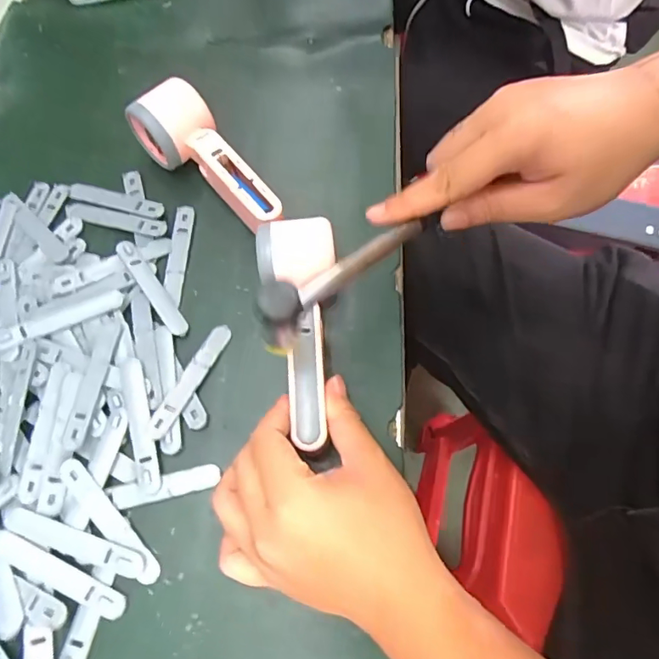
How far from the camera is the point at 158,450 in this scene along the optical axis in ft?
1.12

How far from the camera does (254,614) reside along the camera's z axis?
313 mm

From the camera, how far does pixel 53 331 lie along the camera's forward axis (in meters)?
0.37

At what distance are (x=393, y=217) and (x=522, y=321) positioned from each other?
22.9 cm

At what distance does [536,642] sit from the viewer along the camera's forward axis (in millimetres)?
472

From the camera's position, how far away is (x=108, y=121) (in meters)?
0.47

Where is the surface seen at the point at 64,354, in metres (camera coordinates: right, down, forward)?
(-0.192, 0.018, 0.364)

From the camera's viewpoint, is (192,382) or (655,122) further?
(192,382)

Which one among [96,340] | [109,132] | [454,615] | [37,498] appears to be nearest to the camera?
[454,615]

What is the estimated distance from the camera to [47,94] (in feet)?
1.59

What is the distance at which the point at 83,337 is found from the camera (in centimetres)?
37.1

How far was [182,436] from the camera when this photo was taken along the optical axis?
348 millimetres

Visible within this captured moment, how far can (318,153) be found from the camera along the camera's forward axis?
463mm

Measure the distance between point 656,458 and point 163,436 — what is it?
0.35 meters

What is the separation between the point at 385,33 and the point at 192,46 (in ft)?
0.62

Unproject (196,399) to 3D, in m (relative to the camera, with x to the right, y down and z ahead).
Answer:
(-0.094, 0.050, 0.357)

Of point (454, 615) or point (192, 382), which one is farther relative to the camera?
point (192, 382)

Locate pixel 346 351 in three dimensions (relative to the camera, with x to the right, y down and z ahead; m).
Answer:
(0.013, 0.016, 0.374)

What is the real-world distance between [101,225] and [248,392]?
0.640ft

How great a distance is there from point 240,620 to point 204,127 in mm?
365

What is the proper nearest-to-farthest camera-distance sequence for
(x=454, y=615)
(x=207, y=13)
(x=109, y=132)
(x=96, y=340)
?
1. (x=454, y=615)
2. (x=96, y=340)
3. (x=109, y=132)
4. (x=207, y=13)

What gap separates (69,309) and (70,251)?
0.06m
